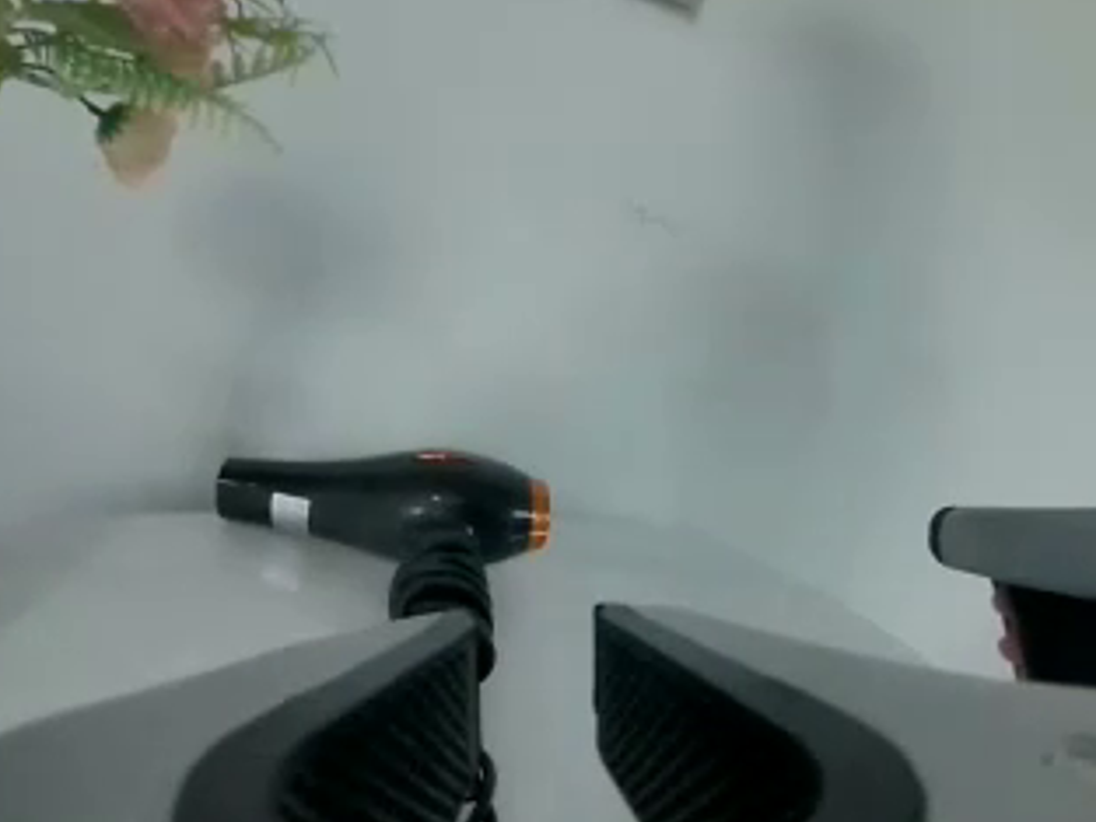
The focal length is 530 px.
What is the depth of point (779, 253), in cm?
53.6
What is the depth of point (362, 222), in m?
0.490
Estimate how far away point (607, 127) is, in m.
0.494
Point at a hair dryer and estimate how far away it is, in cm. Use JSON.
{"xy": [407, 498], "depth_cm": 35.0}
